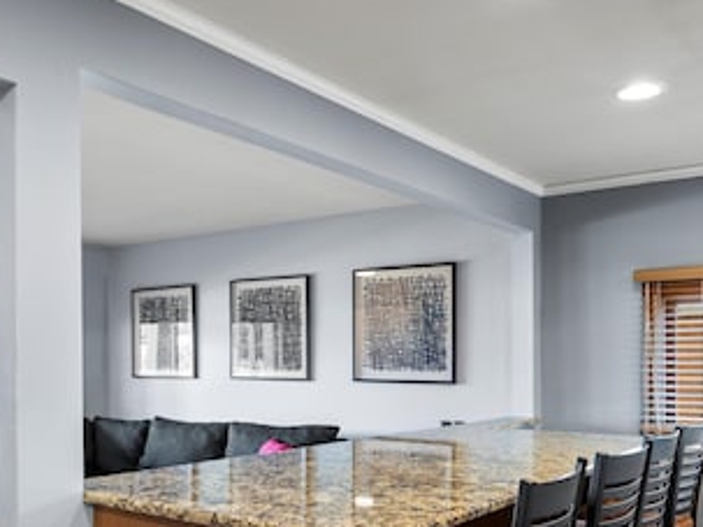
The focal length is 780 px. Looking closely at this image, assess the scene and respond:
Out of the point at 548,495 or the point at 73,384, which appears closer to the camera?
the point at 548,495

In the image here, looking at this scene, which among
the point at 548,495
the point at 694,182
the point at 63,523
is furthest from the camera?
the point at 694,182

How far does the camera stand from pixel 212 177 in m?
4.51

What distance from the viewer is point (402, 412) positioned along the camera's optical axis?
17.0ft

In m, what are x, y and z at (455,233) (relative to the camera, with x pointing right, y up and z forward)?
(0.66, 0.18, 5.09)

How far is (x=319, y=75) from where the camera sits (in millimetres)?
2869

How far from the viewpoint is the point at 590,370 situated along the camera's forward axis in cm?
457

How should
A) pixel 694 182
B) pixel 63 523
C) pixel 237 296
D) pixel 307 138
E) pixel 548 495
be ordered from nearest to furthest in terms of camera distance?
pixel 548 495, pixel 63 523, pixel 307 138, pixel 694 182, pixel 237 296

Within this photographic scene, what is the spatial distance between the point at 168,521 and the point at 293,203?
360 cm

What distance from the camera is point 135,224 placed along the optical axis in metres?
5.95

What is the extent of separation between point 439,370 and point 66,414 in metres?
3.40

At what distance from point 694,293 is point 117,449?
14.4 feet

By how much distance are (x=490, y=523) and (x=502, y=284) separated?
2174 mm

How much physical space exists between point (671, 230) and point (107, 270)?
4.83 metres

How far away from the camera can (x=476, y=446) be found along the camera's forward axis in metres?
2.95

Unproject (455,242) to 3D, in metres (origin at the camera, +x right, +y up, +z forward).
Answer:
(0.66, 0.12, 5.09)

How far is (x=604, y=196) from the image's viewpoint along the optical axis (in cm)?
465

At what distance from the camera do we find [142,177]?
177 inches

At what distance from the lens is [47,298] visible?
6.12 feet

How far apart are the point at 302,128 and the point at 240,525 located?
1622mm

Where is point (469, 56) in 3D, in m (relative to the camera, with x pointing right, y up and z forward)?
(0.40, 0.69, 2.79)

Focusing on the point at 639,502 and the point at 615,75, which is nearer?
the point at 639,502
